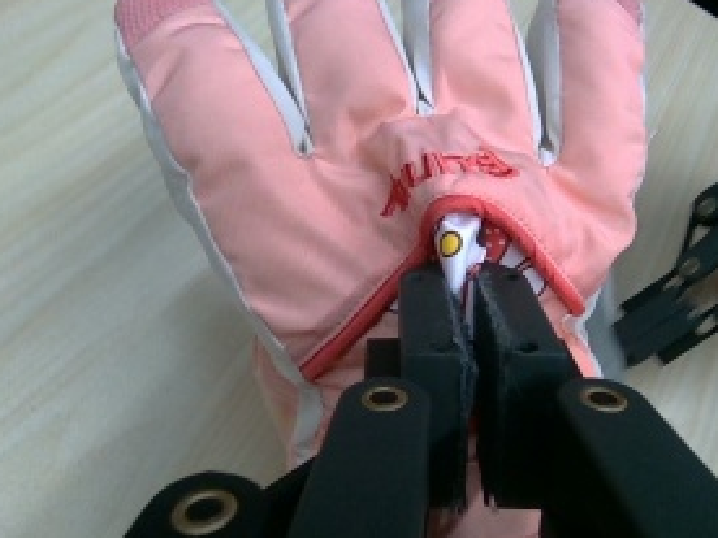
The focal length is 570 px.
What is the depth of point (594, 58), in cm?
12.7
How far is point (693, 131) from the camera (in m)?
0.323
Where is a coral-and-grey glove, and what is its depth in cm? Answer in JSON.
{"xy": [443, 146], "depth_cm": 10.7}
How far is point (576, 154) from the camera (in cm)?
12.9
